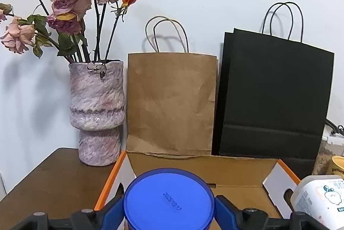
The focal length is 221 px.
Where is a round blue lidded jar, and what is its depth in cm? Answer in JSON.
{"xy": [168, 206], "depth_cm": 14.6}
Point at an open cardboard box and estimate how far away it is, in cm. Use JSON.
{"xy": [201, 164], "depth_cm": 44.6}
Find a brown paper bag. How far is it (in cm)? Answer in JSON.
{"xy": [171, 105], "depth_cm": 49.0}
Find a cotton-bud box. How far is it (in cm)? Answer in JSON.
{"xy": [331, 209], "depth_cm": 14.1}
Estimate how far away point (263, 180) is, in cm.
45.8
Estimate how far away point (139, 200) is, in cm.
14.8
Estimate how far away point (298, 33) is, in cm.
45.9
